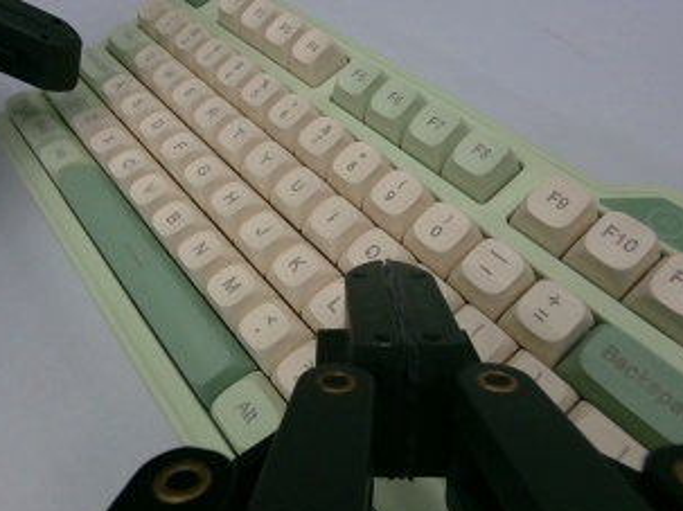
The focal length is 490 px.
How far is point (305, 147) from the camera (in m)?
0.171
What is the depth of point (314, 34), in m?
0.194
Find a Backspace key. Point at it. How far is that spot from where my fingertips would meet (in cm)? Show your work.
Where the fingertips would meet: at (380, 298), depth ≈ 11.2 cm
Backspace key: at (657, 390), depth ≈ 11.1 cm
Ahead = object depth - fingertip depth = 11.1 - 11.2 = -0.1 cm
Right of the fingertips ≈ 6.3 cm
Down from the fingertips ≈ 2.1 cm
Total distance = √(ahead² + right² + down²) = √((-0.1)² + 6.3² + 2.1²) = 6.6 cm
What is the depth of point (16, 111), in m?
0.222
